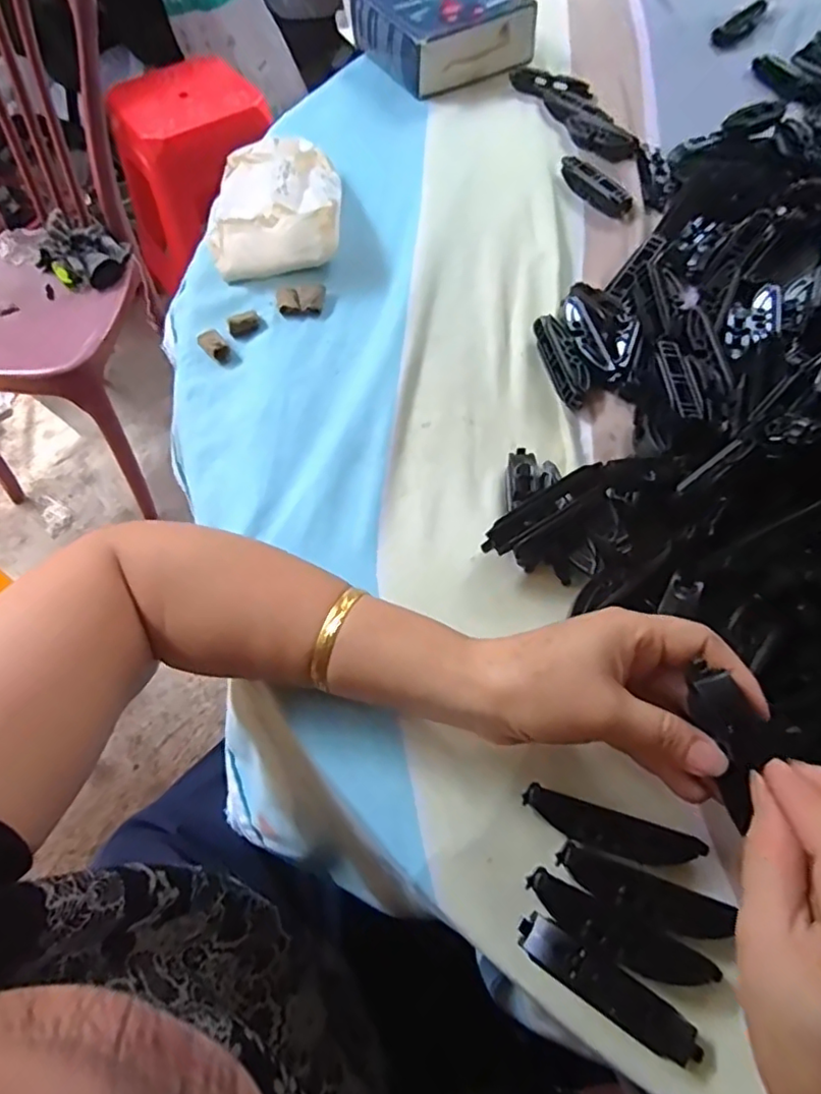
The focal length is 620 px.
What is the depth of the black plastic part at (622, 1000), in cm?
26.0
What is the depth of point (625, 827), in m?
0.28
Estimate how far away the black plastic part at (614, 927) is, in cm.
27.0
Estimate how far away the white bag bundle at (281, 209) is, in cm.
50.6
